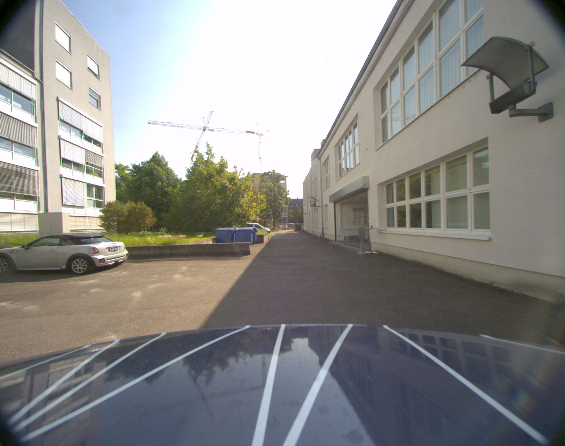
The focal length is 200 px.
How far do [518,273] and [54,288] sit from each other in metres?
11.2

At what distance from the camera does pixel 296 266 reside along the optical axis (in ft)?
24.3

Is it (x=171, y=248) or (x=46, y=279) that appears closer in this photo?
(x=46, y=279)

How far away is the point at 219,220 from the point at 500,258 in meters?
17.3

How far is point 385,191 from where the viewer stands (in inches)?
345

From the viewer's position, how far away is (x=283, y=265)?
760cm

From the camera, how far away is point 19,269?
21.3ft

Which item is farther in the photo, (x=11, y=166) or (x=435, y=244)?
(x=11, y=166)

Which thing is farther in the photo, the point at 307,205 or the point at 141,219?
the point at 307,205

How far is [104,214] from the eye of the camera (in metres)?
17.0

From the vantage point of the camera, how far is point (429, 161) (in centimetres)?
570

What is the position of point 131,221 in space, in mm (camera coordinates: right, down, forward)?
(-13017, -316, 16924)

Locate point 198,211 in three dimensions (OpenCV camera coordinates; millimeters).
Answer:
(-7378, -1213, 17246)

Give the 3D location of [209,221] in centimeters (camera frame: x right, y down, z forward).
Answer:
(-665, -37, 1779)

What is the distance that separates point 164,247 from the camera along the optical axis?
9581 millimetres

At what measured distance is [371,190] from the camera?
9.33 metres

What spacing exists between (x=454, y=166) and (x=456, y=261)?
268cm

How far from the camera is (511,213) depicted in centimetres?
370

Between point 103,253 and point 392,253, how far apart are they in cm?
1071

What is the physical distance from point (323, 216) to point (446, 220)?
14.6 m

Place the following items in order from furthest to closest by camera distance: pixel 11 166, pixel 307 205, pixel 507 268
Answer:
pixel 307 205 > pixel 11 166 > pixel 507 268

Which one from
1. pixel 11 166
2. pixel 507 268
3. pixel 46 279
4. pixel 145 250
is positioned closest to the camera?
pixel 507 268

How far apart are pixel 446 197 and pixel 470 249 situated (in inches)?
66.8
